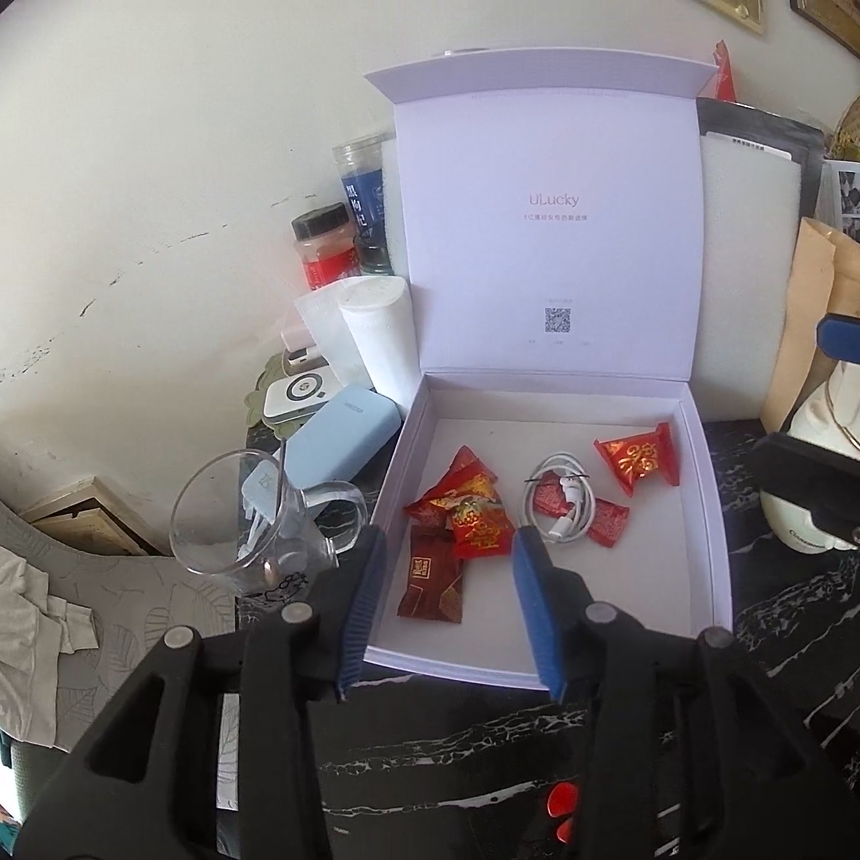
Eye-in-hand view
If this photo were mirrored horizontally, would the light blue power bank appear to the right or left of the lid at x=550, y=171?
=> Right
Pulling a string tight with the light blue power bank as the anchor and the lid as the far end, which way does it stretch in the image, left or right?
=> Right
